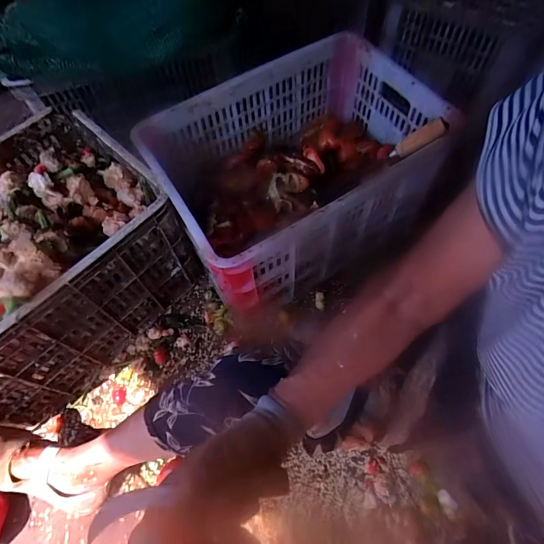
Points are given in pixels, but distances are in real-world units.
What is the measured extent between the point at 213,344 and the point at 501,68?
2.921ft

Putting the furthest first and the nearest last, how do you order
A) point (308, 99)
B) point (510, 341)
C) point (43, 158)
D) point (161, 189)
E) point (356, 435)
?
point (308, 99) > point (43, 158) > point (161, 189) > point (356, 435) > point (510, 341)

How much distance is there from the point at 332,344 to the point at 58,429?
0.63 m

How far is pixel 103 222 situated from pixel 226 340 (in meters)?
0.34

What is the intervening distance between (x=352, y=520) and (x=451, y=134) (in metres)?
0.69

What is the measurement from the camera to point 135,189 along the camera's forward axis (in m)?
0.69

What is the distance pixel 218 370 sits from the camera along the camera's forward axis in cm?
45.4

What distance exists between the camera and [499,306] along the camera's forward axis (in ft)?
1.00

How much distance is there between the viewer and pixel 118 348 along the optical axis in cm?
78.8

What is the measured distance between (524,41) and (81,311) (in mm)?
1041

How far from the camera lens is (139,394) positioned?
0.76 m

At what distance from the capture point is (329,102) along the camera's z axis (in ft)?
2.99

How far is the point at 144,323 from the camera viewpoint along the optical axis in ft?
2.65

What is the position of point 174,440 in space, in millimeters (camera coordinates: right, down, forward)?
(-138, 238, 522)

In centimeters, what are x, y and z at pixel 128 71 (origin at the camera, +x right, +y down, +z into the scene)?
(-31.4, -43.9, 80.7)

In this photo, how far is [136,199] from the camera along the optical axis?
687 mm

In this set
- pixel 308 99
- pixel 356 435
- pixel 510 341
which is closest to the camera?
pixel 510 341

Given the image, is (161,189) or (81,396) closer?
(161,189)

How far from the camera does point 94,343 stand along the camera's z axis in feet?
2.35

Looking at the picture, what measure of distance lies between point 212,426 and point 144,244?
335 millimetres

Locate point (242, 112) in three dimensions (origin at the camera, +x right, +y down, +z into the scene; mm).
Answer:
(-63, -340, 788)

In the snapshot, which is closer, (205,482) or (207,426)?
(205,482)

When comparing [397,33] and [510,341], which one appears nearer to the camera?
[510,341]
